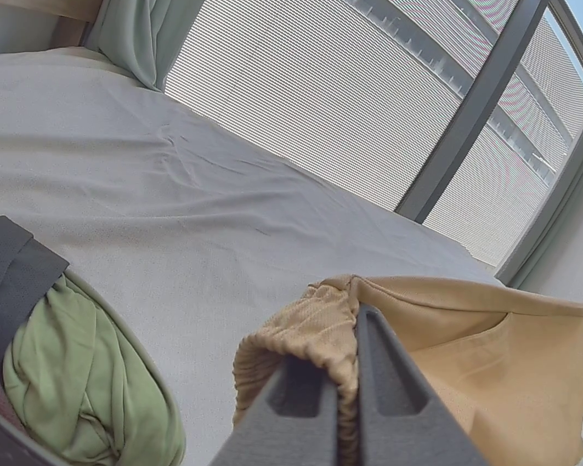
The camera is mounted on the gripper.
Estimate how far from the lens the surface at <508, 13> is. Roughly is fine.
approximately 93 centimetres
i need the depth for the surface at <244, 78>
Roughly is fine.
approximately 97 centimetres
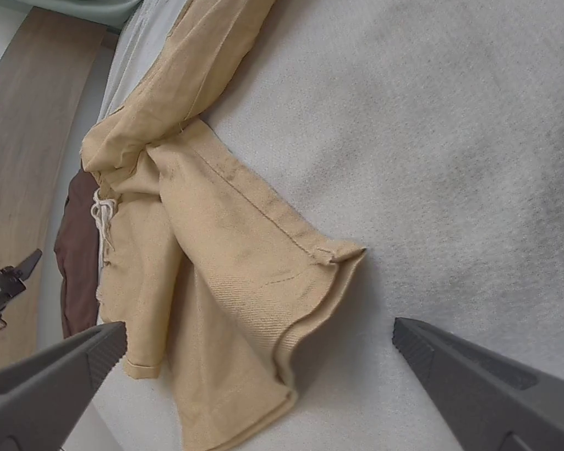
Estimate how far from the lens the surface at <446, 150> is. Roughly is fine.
approximately 9 centimetres
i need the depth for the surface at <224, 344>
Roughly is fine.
approximately 16 centimetres
